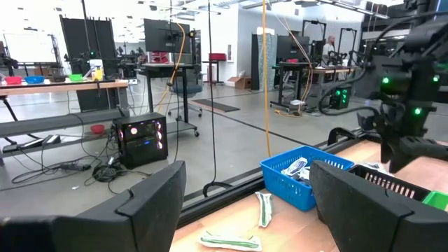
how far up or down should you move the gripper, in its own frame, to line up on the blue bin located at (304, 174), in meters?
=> 0.171 meters down
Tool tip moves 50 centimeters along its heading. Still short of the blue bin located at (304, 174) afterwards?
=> No
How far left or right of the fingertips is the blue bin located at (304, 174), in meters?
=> 0.136 meters right
